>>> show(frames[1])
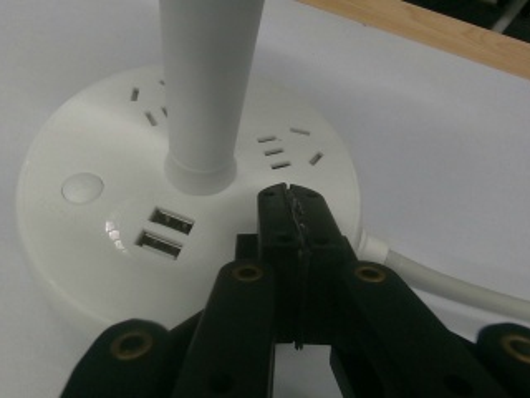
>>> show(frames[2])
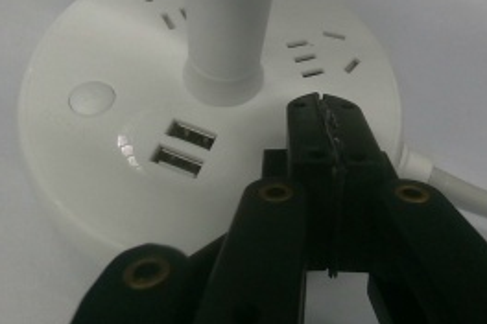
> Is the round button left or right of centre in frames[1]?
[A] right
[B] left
B
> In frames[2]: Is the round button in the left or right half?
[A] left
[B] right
A
